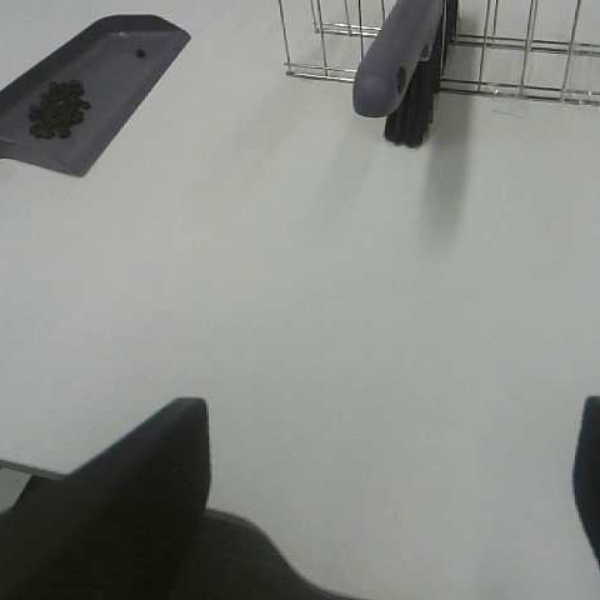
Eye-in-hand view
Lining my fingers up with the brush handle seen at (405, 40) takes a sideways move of 14 mm to the right.
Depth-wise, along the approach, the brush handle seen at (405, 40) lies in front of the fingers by 315 mm.
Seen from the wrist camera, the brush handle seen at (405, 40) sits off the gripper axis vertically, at 71 mm up.
